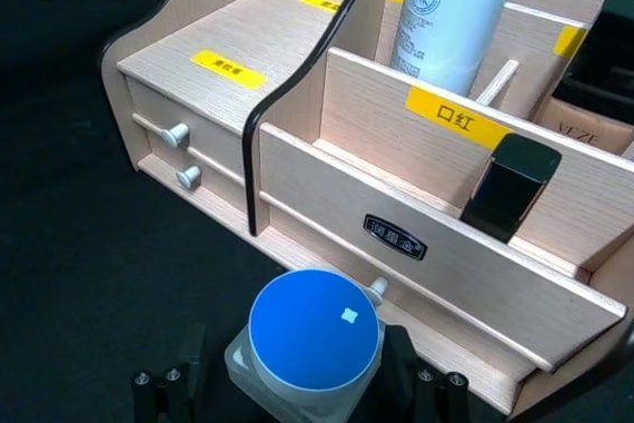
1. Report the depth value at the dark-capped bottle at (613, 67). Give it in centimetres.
The dark-capped bottle at (613, 67) sits about 17.4 cm away.
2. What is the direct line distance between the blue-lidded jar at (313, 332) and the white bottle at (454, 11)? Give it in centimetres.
Roughly 14.8 cm in a straight line.
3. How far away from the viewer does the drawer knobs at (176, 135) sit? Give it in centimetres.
That's 25.0 cm.
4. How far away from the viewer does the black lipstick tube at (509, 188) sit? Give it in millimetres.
Somewhere near 150 mm.
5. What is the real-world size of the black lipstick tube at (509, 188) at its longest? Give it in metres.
My estimate is 0.037 m.
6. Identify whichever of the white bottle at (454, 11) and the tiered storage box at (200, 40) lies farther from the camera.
The tiered storage box.
